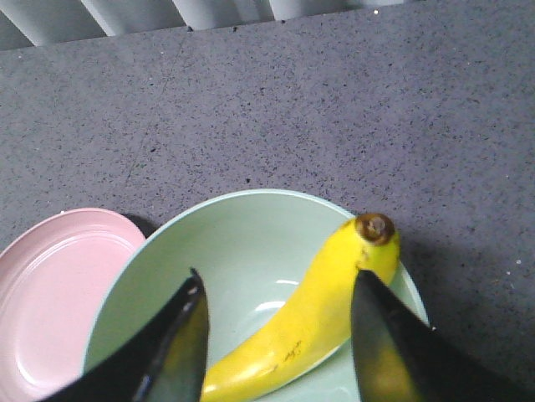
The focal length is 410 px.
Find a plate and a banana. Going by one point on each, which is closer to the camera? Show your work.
Plate: pixel (62, 267), depth: about 40.4 cm
Banana: pixel (311, 326), depth: about 23.9 cm
Comparison: 23.9 < 40.4
Closer: banana
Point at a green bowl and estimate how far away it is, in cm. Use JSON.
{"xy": [252, 242], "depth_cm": 29.3}
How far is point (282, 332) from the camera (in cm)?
25.6
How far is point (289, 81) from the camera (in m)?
0.457
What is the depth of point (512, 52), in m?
0.387
